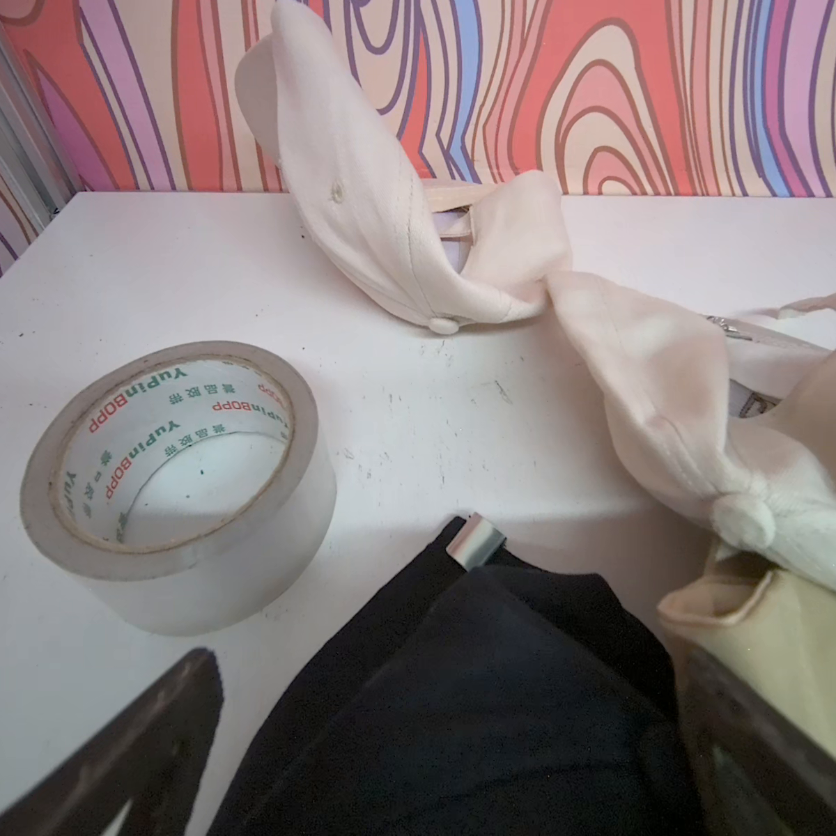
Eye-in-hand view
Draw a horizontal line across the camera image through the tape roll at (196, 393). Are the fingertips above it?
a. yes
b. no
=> b
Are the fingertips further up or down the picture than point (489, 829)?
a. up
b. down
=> a
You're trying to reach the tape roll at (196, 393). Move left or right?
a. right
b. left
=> b
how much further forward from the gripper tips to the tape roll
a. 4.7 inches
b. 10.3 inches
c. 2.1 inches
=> a
